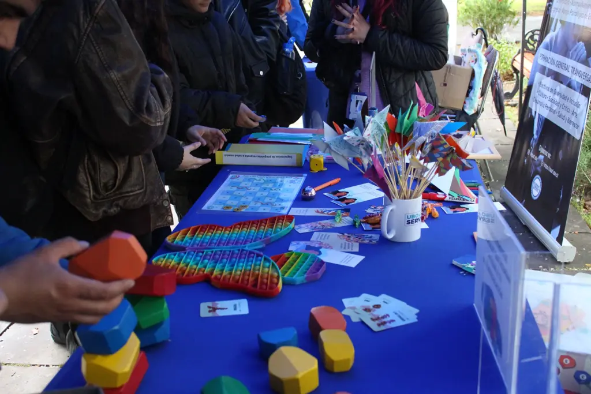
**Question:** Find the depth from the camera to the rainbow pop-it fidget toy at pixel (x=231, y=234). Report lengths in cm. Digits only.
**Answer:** 183

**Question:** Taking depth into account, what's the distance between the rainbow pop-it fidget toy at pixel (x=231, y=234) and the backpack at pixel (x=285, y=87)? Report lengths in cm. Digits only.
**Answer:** 140

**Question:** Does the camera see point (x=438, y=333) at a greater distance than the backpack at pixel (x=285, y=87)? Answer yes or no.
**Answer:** No.

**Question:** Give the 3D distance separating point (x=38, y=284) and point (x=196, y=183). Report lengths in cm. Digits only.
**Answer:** 132

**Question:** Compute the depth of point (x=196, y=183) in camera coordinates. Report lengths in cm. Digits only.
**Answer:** 257

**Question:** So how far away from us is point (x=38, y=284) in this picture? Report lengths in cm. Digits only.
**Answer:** 127

